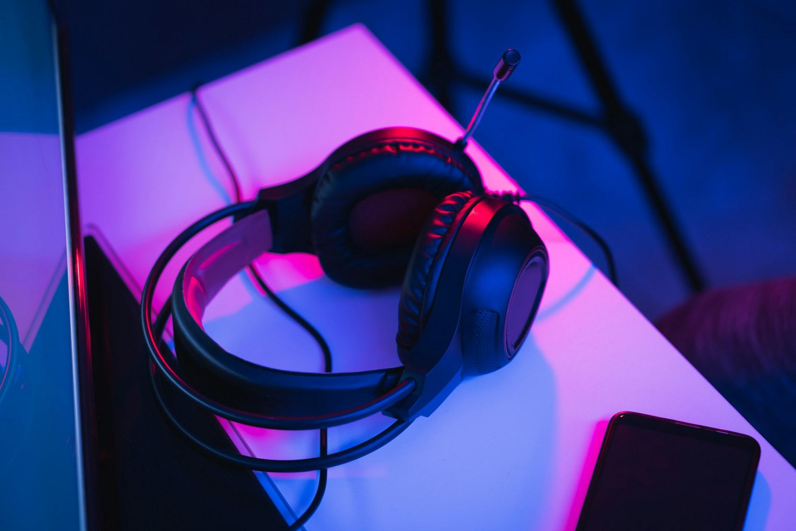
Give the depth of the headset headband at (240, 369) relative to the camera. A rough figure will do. The headset headband at (240, 369) sits about 44 cm away.
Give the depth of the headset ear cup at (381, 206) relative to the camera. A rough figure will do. The headset ear cup at (381, 206) sits about 52 cm away.
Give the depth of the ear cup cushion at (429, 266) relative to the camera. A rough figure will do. The ear cup cushion at (429, 266) sits about 45 cm away.
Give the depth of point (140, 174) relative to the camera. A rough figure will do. Point (140, 174) sits about 63 cm away.
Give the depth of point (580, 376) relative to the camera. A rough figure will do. Point (580, 376) sits about 52 cm away.
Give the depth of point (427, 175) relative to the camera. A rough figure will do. Point (427, 175) sits about 50 cm away.
